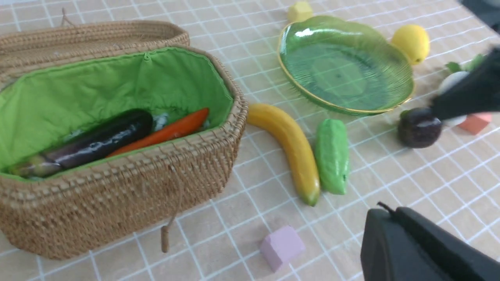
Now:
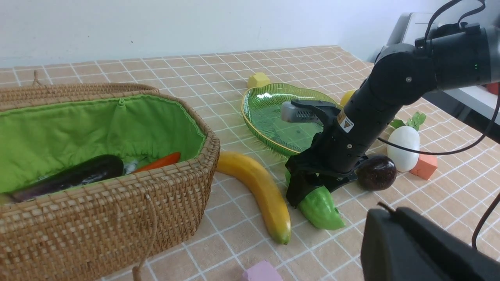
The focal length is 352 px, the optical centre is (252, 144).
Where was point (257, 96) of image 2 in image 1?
[296, 33]
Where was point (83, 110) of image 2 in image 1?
[108, 66]
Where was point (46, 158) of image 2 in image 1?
[77, 113]
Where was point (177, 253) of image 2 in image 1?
[205, 210]
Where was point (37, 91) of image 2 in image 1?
[67, 32]
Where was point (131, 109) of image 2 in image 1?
[157, 62]
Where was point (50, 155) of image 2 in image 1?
[81, 109]
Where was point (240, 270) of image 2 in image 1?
[265, 229]
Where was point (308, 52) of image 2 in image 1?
out of view
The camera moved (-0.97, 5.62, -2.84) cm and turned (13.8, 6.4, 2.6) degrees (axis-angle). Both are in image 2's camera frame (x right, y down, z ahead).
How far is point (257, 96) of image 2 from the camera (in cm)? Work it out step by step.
In image 1: (296, 33)
Lens distortion: small
Without the rotation = (296, 33) rotated by (-13.8, -6.4, -2.6) degrees = (252, 121)
Parallax in y = 121 − 96 = 25 px
Pixels from centre = 121 − 144 = -23 px
Depth = (focal length × move down − pixels from centre × move ahead) / parallax = (352 × 5.62 − (-23) × (-2.84)) / 25 = (1978.24 − 65.32) / 25 = 1912.92 / 25 = 76.5 cm
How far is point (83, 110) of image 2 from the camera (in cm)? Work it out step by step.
In image 1: (108, 66)
Lens distortion: small
Without the rotation = (108, 66) rotated by (-13.8, -6.4, -2.6) degrees = (62, 158)
Parallax in y = 158 − 110 = 48 px
Pixels from centre = 158 − 144 = 14 px
Depth = (focal length × move down − pixels from centre × move ahead) / parallax = (352 × 5.62 − 14 × (-2.84)) / 48 = (1978.24 − (-39.76)) / 48 = 2018 / 48 = 42.0 cm
